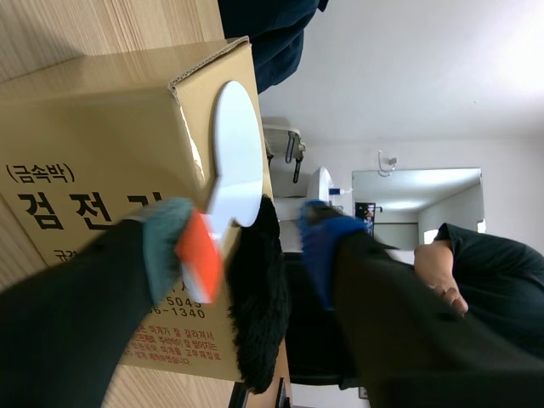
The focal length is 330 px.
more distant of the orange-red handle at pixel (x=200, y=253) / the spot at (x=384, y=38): spot at (x=384, y=38)
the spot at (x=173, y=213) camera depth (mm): 90
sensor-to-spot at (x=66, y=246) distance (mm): 153
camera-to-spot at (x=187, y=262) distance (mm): 87
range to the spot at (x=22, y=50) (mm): 158
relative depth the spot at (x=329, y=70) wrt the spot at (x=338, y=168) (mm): -930
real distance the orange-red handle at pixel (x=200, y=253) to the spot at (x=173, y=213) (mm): 13
